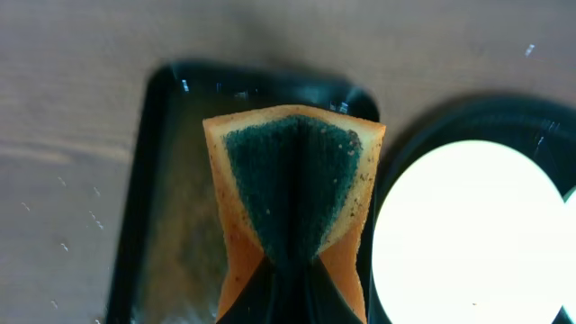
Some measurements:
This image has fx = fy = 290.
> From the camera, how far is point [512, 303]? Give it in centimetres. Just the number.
26.6
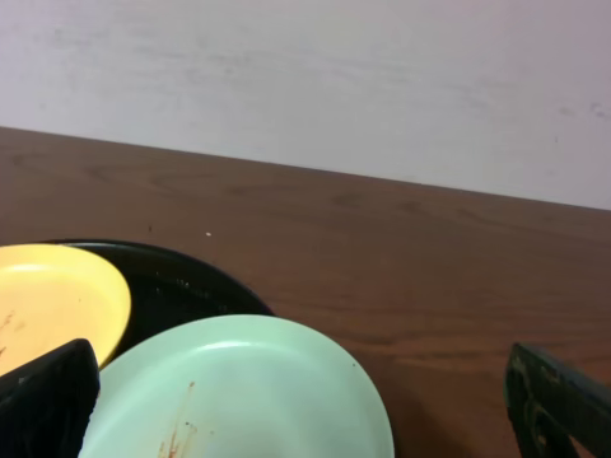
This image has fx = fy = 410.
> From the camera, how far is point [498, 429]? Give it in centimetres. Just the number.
27.4
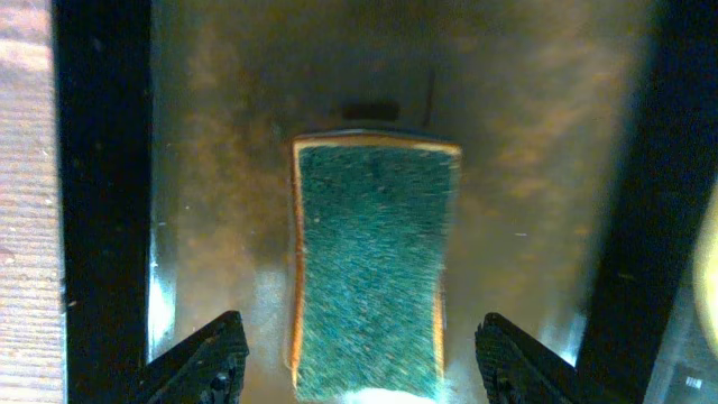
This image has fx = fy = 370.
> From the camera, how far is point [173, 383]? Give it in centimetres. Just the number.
6.2
